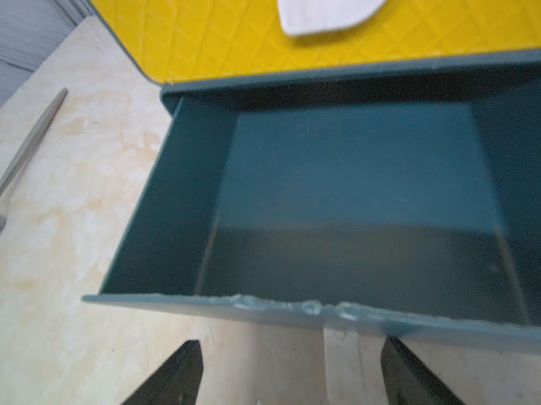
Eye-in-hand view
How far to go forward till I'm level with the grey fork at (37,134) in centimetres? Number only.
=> 19.9
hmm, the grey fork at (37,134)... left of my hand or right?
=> left
